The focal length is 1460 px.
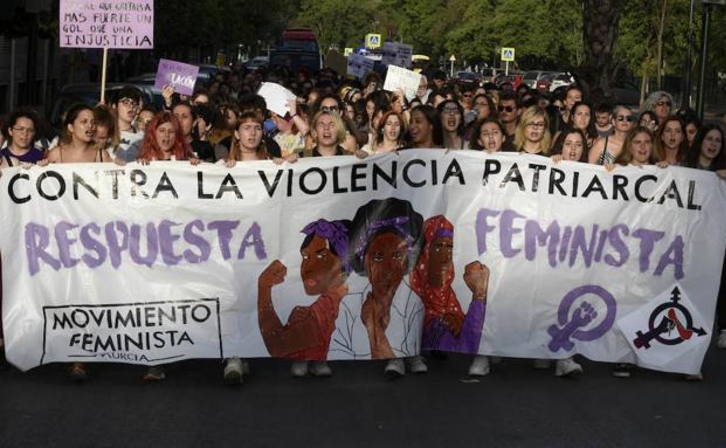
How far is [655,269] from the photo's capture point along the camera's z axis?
9461mm

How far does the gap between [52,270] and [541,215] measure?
10.2ft

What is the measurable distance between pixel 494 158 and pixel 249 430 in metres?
2.75

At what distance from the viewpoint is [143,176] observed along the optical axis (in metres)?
9.11

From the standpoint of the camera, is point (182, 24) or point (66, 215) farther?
point (182, 24)

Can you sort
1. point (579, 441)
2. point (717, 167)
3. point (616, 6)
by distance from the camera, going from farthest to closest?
point (616, 6) > point (717, 167) > point (579, 441)

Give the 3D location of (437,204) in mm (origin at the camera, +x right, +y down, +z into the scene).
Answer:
(477, -124, 9305)

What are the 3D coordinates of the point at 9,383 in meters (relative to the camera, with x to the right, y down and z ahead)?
(-2.12, 0.96, 8.76)

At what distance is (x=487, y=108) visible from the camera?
50.8 feet

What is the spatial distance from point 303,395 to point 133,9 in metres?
6.97

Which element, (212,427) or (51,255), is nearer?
(212,427)

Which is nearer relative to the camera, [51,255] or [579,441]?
[579,441]

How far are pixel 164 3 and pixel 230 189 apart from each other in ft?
129

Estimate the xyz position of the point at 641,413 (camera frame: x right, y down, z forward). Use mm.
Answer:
(1573, 1070, 8242)

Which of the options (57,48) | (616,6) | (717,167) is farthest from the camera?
(57,48)

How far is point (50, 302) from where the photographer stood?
29.6 feet

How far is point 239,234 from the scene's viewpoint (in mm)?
9180

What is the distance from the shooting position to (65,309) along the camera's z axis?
9000mm

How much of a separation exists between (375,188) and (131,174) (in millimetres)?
1532

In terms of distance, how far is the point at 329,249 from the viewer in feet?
30.2

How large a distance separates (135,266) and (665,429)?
340cm

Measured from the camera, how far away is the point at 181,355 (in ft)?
29.3

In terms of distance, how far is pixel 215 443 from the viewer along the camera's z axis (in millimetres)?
7273
